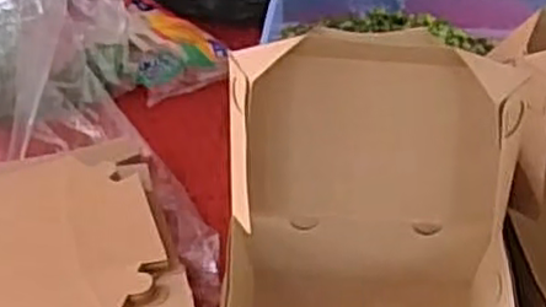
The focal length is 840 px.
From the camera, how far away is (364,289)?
465 mm

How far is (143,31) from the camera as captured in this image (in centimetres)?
79.8

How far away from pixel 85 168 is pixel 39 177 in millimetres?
31

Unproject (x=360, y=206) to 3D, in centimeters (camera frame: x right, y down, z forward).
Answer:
(4.6, 2.8, 43.4)

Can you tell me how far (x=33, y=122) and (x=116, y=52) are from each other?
10.3 centimetres

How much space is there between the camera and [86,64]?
2.288 ft

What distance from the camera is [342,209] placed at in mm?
435

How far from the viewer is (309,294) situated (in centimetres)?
46.8

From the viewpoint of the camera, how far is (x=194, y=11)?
84.9 cm

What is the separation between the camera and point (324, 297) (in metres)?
0.47

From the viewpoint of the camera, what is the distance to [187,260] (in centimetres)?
51.4

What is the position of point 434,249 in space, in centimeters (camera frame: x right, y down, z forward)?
(8.7, 5.2, 44.5)

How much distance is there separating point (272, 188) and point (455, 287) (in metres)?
0.12

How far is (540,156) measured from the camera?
0.42 m

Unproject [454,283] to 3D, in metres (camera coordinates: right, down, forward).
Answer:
(0.100, 0.071, 0.457)

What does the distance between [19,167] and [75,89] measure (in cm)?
11.8

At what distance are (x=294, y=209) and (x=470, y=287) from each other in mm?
110
